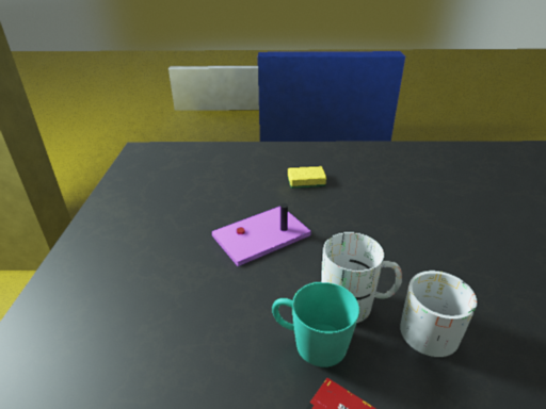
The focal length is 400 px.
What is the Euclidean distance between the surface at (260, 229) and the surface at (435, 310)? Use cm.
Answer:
38.2 centimetres.
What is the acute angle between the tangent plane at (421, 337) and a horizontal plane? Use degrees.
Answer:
88°.
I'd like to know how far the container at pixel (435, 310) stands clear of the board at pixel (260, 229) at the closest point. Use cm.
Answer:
26.7 centimetres.
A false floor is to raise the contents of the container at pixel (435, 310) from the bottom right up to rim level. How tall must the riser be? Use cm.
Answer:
8.5 centimetres.
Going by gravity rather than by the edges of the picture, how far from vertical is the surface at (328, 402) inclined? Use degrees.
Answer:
90°.
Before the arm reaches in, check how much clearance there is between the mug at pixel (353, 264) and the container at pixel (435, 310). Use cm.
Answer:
1.8 centimetres.
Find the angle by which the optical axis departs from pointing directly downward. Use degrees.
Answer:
56°.
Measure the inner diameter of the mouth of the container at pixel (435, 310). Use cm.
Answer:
8.9 centimetres.
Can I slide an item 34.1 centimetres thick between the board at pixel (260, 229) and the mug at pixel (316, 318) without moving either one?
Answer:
No.
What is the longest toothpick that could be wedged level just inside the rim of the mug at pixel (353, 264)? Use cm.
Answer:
9.3 centimetres.
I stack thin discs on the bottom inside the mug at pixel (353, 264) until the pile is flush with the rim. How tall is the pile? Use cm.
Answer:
12.2 centimetres.
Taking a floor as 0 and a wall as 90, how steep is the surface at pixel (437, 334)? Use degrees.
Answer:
89°.
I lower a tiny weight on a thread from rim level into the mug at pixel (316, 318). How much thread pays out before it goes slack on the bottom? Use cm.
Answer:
8.8 centimetres.
